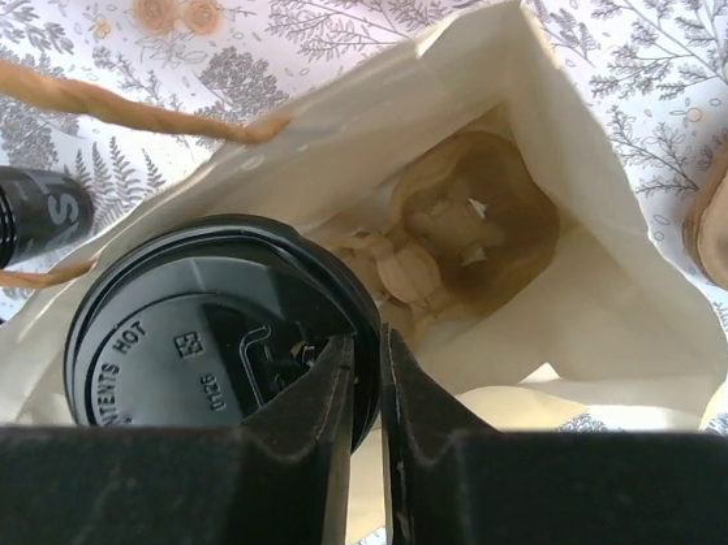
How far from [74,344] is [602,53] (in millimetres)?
348

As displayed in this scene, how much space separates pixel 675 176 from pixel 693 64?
0.071m

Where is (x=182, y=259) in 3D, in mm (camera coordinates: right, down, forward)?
(-45, -3, 129)

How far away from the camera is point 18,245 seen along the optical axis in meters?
0.373

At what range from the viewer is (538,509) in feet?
0.101

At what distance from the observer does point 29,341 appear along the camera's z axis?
162 mm

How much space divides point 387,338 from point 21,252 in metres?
0.364

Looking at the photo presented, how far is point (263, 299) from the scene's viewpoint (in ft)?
0.441

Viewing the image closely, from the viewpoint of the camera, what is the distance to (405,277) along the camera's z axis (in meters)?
0.316

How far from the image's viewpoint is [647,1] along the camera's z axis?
32.0 centimetres

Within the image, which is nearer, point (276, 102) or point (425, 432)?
point (425, 432)

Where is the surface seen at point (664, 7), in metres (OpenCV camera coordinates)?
(0.191, -0.169, 0.319)

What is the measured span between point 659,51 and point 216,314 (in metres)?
0.336

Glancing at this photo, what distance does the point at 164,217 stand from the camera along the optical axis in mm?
148

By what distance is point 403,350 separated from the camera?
123 millimetres

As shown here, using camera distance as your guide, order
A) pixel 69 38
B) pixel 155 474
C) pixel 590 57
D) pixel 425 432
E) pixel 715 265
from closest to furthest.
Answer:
pixel 155 474, pixel 425 432, pixel 715 265, pixel 590 57, pixel 69 38

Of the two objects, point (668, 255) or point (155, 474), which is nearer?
point (155, 474)
